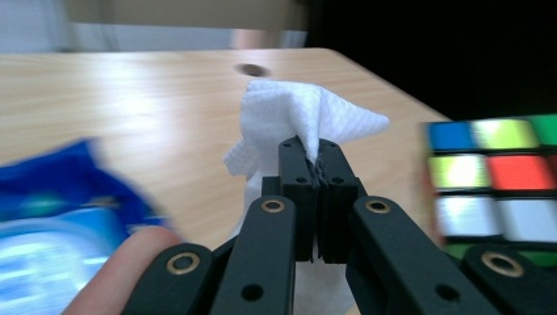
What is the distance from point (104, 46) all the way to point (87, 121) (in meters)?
1.389

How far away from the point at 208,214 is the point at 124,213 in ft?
0.205

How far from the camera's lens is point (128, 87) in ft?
1.135

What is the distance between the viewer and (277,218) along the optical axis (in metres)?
0.068

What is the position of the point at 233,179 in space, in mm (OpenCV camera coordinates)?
(-42, 20, 263)

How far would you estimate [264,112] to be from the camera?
0.414 feet

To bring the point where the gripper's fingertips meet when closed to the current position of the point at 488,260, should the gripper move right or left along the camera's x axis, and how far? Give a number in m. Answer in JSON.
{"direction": "right", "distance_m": 0.032}

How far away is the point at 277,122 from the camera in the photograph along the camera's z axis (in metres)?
0.123

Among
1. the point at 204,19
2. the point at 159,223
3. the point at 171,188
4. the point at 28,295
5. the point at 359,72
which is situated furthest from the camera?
the point at 204,19

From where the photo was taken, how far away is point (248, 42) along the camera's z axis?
186.7 cm

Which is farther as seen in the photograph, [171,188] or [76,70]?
[76,70]

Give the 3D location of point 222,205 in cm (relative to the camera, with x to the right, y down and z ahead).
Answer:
(-4.6, 4.0, 23.7)

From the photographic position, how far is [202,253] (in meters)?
0.060

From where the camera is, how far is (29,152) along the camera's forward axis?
236mm

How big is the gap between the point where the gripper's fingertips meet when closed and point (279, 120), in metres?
0.023

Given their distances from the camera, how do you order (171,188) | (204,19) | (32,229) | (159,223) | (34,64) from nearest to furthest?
(32,229) < (159,223) < (171,188) < (34,64) < (204,19)

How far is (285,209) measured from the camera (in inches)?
2.79

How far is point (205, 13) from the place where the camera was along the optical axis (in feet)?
5.174

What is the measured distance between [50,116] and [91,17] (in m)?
1.330

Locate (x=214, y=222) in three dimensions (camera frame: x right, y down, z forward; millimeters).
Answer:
(-50, 51, 223)

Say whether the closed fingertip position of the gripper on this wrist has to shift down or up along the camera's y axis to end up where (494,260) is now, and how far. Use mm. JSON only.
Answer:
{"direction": "down", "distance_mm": 19}

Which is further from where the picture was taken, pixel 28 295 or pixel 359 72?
pixel 359 72

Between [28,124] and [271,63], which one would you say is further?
[271,63]

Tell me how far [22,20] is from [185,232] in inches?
80.81

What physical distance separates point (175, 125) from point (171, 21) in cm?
144.2

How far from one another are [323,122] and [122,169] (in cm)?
19.8

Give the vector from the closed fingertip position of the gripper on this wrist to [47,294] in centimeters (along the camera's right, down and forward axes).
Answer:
(-11.4, 6.0, 1.6)
